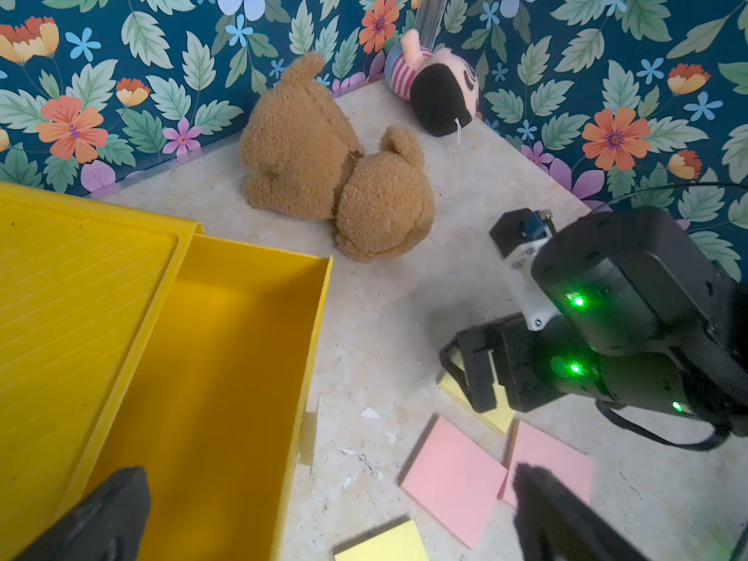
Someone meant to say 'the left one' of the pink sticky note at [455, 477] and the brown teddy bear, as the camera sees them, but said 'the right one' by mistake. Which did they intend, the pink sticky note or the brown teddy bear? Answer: the brown teddy bear
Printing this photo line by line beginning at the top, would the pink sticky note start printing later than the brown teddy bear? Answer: yes
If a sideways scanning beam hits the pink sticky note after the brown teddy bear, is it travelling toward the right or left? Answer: right
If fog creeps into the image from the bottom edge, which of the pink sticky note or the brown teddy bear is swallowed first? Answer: the pink sticky note
